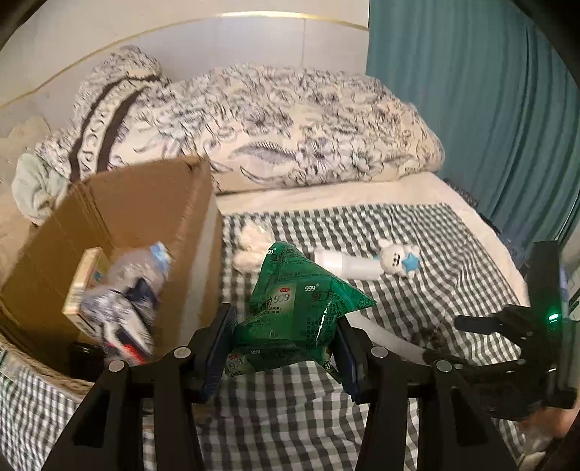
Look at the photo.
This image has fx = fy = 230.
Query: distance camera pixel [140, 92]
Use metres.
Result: 0.392 m
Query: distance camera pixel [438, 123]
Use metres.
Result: 1.188 m
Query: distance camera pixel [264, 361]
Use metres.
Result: 0.092 m
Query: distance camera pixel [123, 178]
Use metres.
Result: 0.256 m
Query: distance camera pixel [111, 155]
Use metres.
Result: 0.345 m
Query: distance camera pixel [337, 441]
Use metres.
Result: 0.149 m
